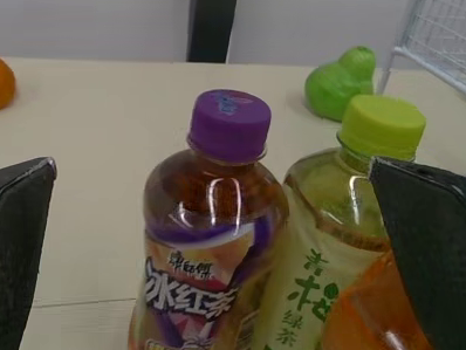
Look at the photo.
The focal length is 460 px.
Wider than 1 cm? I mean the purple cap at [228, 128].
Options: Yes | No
Yes
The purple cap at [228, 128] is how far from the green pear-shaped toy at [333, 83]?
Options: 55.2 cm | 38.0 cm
38.0 cm
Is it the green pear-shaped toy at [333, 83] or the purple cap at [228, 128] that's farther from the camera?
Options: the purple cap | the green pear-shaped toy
the green pear-shaped toy
